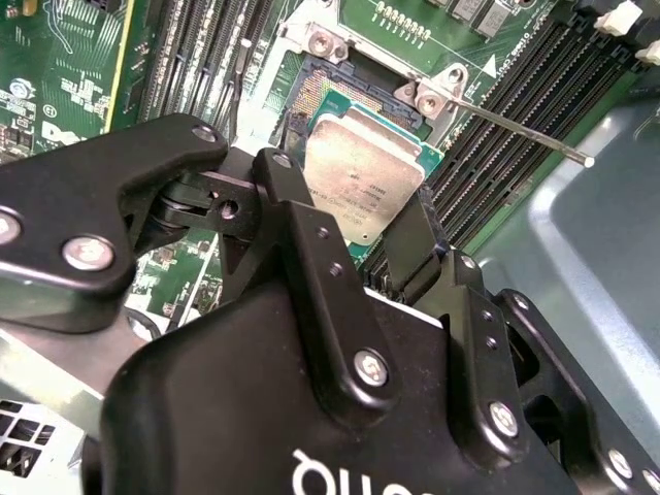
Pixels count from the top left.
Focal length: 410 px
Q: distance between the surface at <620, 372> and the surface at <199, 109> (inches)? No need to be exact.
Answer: roughly 7 inches
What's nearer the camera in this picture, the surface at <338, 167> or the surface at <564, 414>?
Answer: the surface at <564, 414>
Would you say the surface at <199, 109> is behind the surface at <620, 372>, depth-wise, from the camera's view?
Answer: yes
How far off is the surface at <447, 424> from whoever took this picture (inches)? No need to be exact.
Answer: roughly 3 inches
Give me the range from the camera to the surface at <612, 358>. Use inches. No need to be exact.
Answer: roughly 5 inches
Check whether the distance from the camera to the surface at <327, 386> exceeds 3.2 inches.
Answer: no
